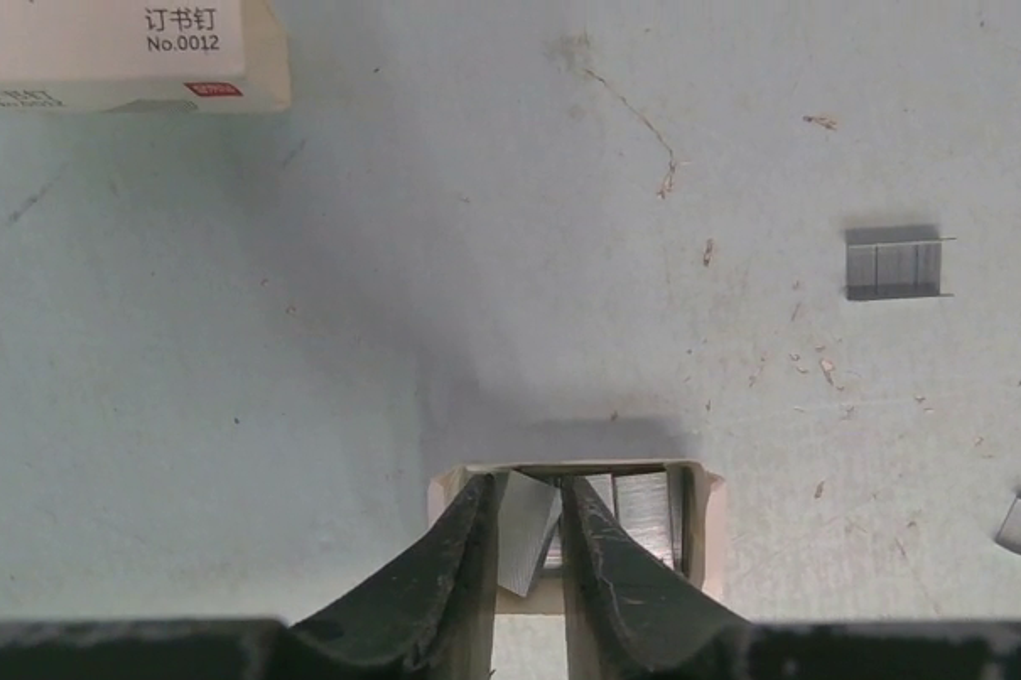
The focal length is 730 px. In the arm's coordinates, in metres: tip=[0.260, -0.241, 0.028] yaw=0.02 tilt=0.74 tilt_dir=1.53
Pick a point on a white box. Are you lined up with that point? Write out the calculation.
White box: pixel (27, 54)
Spot straight below the gripper: (525, 480)
Offset right in the image ≈ -0.086 m
Offset up in the image ≈ 0.082 m
Image right, in the arm's axes = (cos(yaw), sin(yaw)) = (cos(0.02), sin(0.02)) = (1.000, 0.020)
Image up, in the arm's axes = (-sin(yaw), cos(yaw)) = (-0.020, 1.000)
Move = offset right * image right + offset up * image up = -0.086 * (1.000, 0.020) + 0.082 * (-0.020, 1.000) = (-0.088, 0.080) m
Target = tip + move = (0.260, -0.241) + (-0.088, 0.080) = (0.172, -0.161) m
Length of the move = sqrt((-0.088)^2 + 0.080^2) = 0.119 m
Lined up (within 0.02 m)? 0.119 >= 0.02, so no
